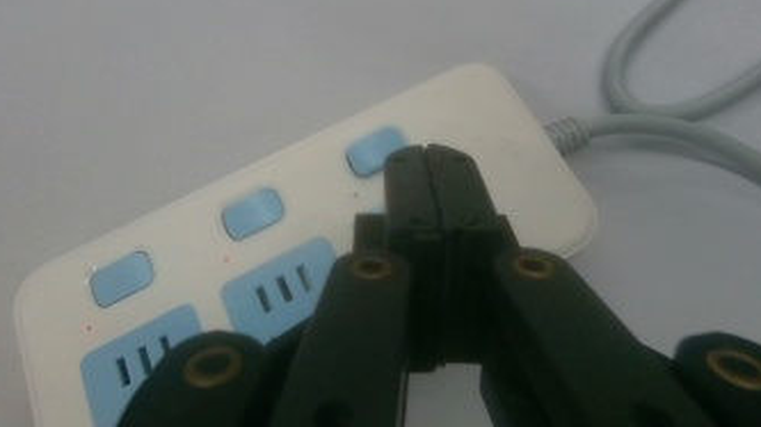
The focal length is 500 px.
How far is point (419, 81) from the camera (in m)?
0.20
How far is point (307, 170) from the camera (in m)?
0.16
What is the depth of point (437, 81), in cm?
16.9
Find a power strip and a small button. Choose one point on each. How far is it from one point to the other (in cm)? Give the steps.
Power strip: pixel (215, 266), depth: about 14.7 cm
Small button: pixel (124, 277), depth: about 14.6 cm
Offset in the image plane: about 2.7 cm
Depth offset = 14.7 - 14.6 = 0.1 cm
Total distance = sqrt(offset in the image plane^2 + depth offset^2) = sqrt(2.7^2 + 0.1^2) = 2.7 cm
